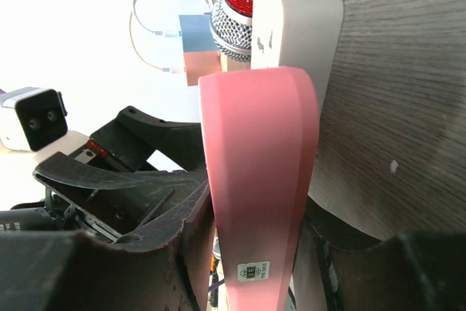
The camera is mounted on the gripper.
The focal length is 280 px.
Query: Suppose a leash fixed at the camera lets a toy go as far as the white power strip seen at 296,26 at most. Could the toy get to the pink triangular power strip seen at 258,103?
Result: yes
Query: Someone ordered these by distance from the lens, farthest first: the white power strip seen at 296,26, then the pink triangular power strip seen at 258,103. Is that correct or wrong?
Result: correct
Query: If a scanner read this picture from top to bottom, which of the pink triangular power strip seen at 258,103 or the white power strip seen at 296,26 would get scanned first?
Result: the white power strip
